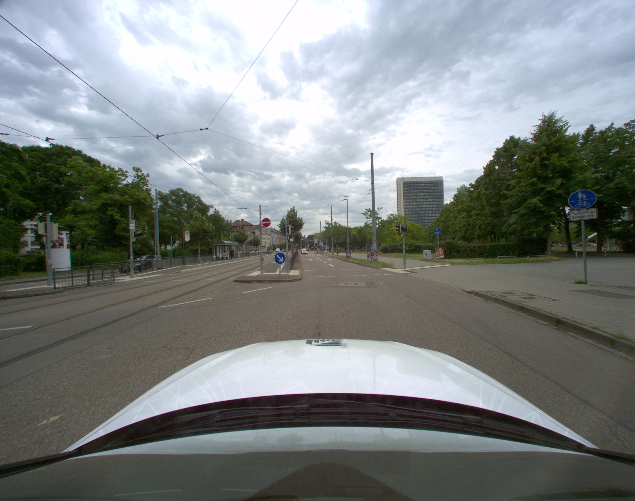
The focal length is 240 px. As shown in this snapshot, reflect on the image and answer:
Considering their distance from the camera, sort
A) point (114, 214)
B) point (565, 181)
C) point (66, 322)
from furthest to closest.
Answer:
point (114, 214) > point (565, 181) > point (66, 322)

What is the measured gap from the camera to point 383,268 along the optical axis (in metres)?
17.8

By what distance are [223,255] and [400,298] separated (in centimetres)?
3493

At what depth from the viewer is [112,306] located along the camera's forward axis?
22.6 feet

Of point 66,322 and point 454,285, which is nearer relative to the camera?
point 66,322

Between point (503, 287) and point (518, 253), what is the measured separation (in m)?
19.1

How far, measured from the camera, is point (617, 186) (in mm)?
18958

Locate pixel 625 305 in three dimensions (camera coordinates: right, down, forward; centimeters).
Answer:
(646, 118, 505)

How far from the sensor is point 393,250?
50.0 m

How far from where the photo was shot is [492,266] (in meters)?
15.2

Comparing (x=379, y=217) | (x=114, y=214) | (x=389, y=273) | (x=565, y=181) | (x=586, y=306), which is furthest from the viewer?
(x=379, y=217)

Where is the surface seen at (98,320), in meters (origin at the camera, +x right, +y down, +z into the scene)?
(-5.16, 1.63, 5.48)

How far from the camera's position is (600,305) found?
5.17 m

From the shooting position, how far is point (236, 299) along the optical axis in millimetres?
7443

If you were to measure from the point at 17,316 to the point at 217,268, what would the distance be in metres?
16.6

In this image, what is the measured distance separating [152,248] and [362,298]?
35.2 meters

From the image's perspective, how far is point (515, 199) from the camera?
69.9 ft

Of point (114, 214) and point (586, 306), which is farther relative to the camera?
point (114, 214)

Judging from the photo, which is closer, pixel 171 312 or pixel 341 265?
pixel 171 312

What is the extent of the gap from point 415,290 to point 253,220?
1103cm

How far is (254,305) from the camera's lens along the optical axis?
667 cm

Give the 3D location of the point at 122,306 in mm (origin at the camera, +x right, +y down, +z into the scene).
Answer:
(-5710, 1638, 6806)

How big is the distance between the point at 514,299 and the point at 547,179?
67.9 ft
